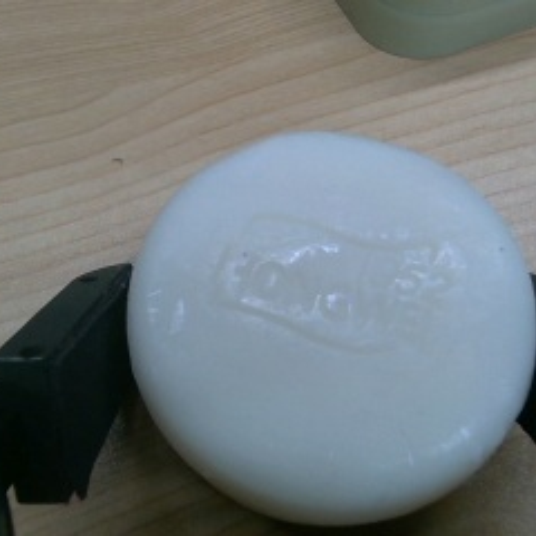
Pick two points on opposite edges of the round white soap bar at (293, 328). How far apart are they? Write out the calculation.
Physical span ≈ 6.1 cm
Endpoints: (128, 328), (534, 328)
Span in the image = 534 − 128 = 406 px
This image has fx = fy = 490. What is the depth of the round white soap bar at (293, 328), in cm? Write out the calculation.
Distance from the camera = focal length × physical span ÷ span in the image = 490 × 6.1 ÷ 406 = 7.4 cm
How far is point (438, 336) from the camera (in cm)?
6.9
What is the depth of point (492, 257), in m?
0.073
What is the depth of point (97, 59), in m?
0.144
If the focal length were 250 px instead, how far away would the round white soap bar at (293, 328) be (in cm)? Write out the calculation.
Distance from the camera = focal length × physical span ÷ span in the image = 250 × 6.1 ÷ 406 = 3.8 cm
